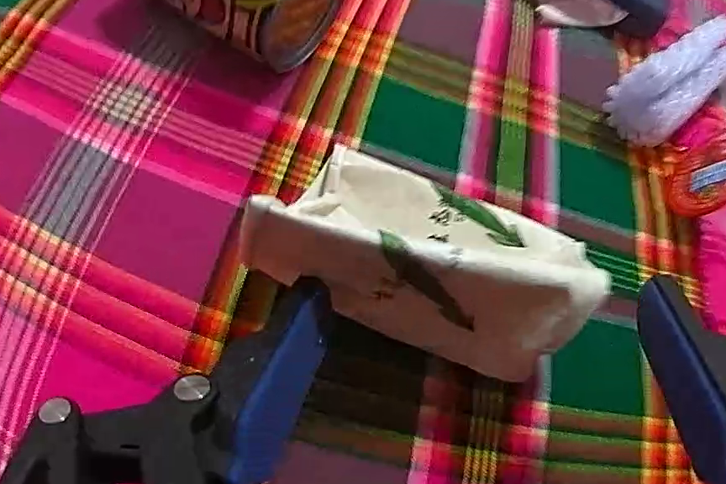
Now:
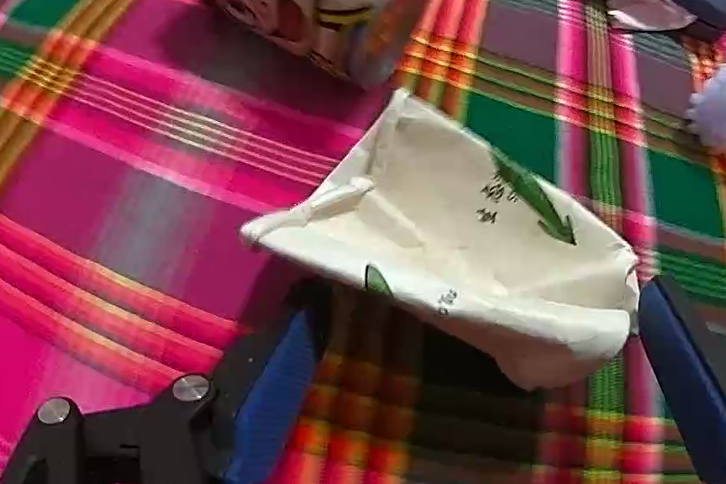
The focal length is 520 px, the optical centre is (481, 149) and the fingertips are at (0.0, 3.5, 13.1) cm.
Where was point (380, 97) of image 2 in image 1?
[294, 80]
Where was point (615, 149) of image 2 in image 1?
[525, 139]
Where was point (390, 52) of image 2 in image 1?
[306, 38]
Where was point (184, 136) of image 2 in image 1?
[114, 110]
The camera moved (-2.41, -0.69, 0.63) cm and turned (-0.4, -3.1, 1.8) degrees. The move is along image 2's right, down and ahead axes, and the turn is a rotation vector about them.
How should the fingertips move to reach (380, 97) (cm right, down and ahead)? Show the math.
Same point in image 1: (294, 80)
Lens distortion: too large to triangulate
Depth ≈ 18.2 cm
Right of the camera = (x - centre x) · depth / focal length = (380 - 481) · 18.2 / 520 = -3.5 cm
Down from the camera = (y - centre y) · depth / focal length = (97 - 149) · 18.2 / 520 = -1.8 cm
Offset = (right, down, depth) - fingertips = (-3.5, -1.8, 18.2) - (0.0, 3.5, 13.1) = (-3.5, -5.3, 5.1) cm
Between the fingers? no
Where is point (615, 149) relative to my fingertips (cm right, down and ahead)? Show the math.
Same point in image 1: (525, 139)
Lens distortion: small
With the camera's turn undone = (525, 139) rotated by (0.4, 3.1, -1.8) degrees = (553, 133)
Disparity in x = 553 - 615 = -62 px
Pixels from centre = 553 - 481 = 72 px
Depth = (focal length · move right - pixels from centre · move ahead) / disparity = (520 · (-2.41) - 72 · 0.63) / (-62) = (-1253.2 - 45.36) / (-62) = -1298.56 / (-62) = 20.9 cm
Right of the camera = (x - centre x) · depth / focal length = (615 - 481) · 20.9 / 520 = 5.4 cm
Down from the camera = (y - centre y) · depth / focal length = (149 - 149) · 20.9 / 520 = 0.0 cm
Offset = (right, down, depth) - fingertips = (5.4, 0.0, 20.9) - (0.0, 3.5, 13.1) = (5.4, -3.5, 7.8) cm
Between the fingers? no
